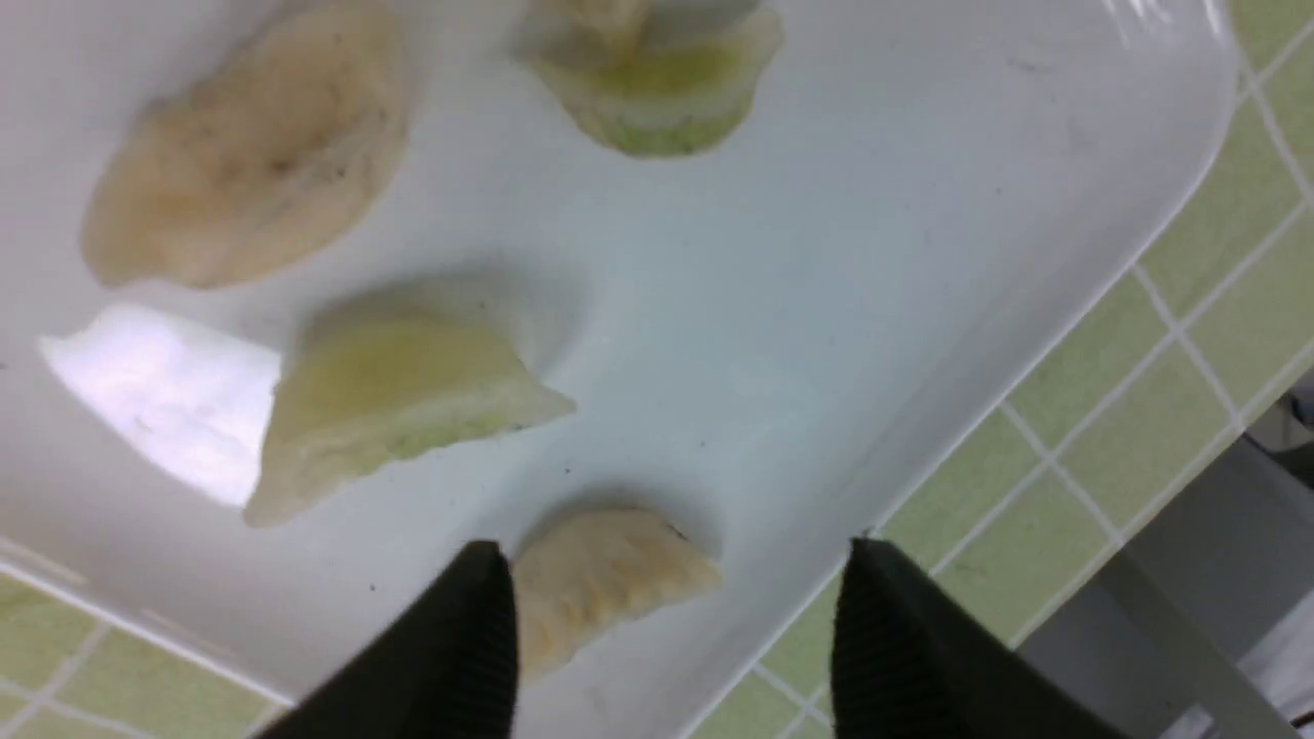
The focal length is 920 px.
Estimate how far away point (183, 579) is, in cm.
18.3
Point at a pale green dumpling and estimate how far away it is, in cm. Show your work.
Position in the image: (659, 104)
Endpoints: (659, 48), (683, 155)
Size in the image = √((683 − 659)² + (155 − 48)²) = 110 px
Real size ≈ 2.0 cm
Depth = focal length × real size / size in the image = 920 × 2.0 / 110 = 16.7 cm
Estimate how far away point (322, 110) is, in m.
0.15
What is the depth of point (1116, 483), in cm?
26.5
